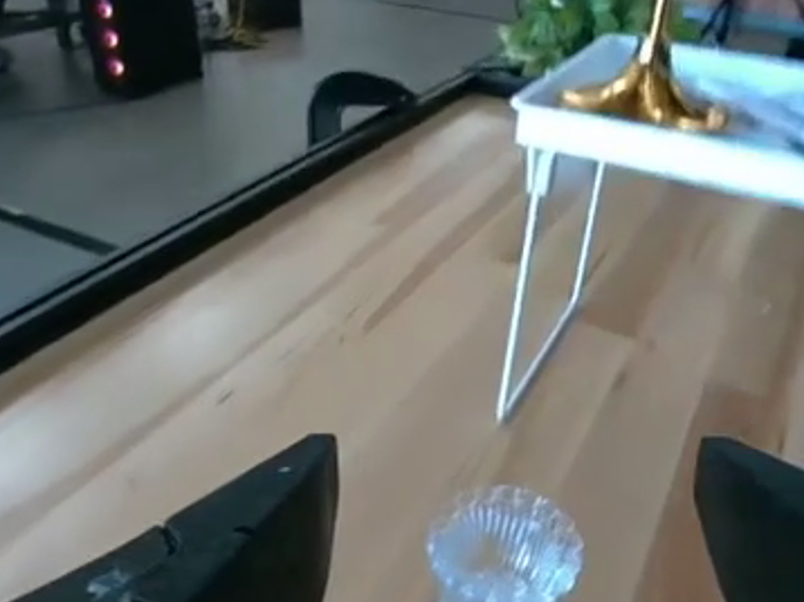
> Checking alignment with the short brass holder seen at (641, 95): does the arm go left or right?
Right
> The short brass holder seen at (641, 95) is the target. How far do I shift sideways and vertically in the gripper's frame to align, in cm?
5.9 cm right, 5.5 cm up
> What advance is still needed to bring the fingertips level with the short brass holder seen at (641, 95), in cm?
19.3 cm
